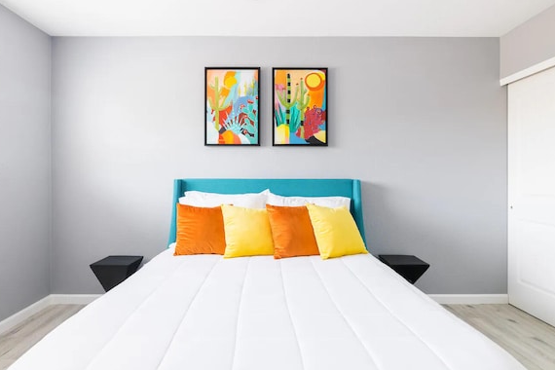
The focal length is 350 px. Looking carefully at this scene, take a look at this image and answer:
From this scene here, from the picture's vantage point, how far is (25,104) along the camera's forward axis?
2939 millimetres

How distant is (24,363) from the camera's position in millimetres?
1083

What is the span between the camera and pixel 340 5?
9.11ft

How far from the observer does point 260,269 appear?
2239mm

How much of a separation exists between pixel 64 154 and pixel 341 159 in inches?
105

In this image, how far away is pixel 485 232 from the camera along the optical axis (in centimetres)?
343

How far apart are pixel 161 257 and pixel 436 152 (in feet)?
8.85

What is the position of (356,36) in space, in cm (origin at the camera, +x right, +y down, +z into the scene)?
(76, -143, 337)

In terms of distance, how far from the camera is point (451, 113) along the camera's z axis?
3.41m

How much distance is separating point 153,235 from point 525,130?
142 inches

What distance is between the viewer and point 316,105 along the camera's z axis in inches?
131

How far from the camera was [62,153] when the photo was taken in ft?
10.7

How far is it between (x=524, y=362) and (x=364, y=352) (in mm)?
1844

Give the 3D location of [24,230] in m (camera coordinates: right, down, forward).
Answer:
(-2.20, 0.39, 2.92)

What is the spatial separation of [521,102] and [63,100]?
14.1 feet

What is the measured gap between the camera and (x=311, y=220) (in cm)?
269

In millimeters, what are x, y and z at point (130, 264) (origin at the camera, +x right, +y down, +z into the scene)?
(-1277, 691, 2953)

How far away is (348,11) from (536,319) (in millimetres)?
3085
